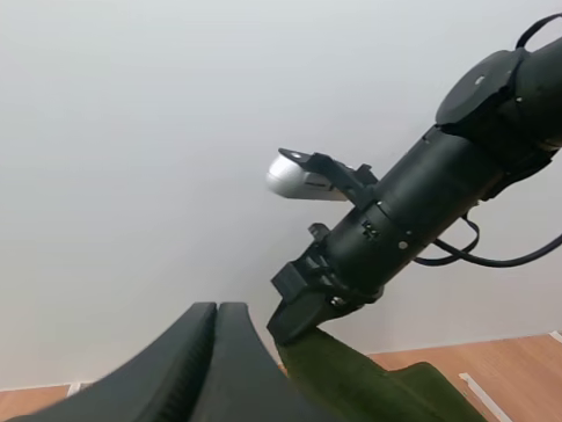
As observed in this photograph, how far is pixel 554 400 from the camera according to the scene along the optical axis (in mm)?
478

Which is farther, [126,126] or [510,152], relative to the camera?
[126,126]

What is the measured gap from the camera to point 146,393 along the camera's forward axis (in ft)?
0.221

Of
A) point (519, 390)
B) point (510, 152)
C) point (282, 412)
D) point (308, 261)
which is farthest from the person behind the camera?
point (519, 390)

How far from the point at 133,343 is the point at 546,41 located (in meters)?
0.560

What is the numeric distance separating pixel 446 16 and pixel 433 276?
29.0 centimetres

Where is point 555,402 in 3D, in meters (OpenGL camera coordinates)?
(0.285, -0.200, -0.474)

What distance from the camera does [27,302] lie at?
477mm

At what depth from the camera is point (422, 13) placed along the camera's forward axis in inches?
17.72

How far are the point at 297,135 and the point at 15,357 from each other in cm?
39.9

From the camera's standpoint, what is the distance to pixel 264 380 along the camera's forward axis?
0.242ft

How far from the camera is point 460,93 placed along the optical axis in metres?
0.295

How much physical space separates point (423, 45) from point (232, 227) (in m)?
0.273

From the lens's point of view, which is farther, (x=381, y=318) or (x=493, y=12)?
(x=381, y=318)

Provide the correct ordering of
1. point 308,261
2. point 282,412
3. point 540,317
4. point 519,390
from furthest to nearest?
point 540,317 > point 519,390 > point 308,261 > point 282,412

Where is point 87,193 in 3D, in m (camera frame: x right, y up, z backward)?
(-0.196, 0.018, -0.450)

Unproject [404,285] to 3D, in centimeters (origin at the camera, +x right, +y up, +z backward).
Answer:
(14.8, -9.0, -54.5)

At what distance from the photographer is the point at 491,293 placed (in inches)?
22.36

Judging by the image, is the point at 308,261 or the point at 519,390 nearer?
the point at 308,261

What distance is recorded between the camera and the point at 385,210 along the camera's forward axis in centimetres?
30.4

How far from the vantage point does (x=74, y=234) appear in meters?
0.462

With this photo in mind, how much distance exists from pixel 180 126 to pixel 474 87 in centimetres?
27.4

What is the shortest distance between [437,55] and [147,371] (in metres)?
0.470
